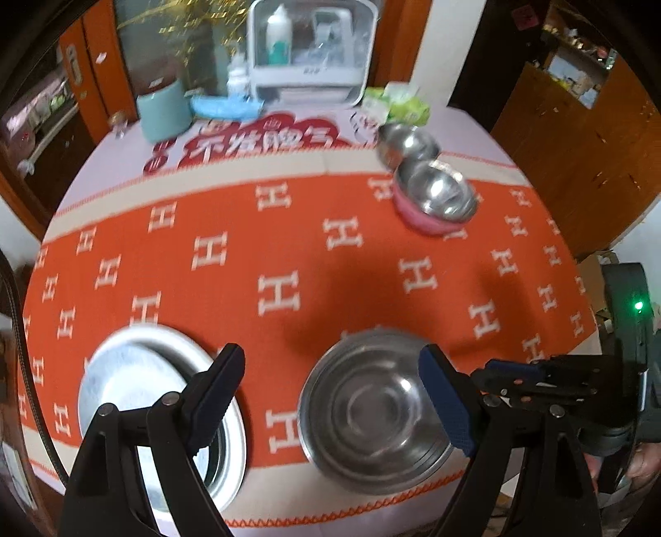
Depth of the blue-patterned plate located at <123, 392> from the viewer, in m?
0.19 m
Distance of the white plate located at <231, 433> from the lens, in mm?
193 mm
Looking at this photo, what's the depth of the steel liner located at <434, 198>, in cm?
33 cm
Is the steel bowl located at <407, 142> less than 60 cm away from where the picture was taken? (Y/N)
Y
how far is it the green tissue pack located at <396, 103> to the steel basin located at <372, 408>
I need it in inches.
22 in
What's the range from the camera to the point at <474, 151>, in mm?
481 mm
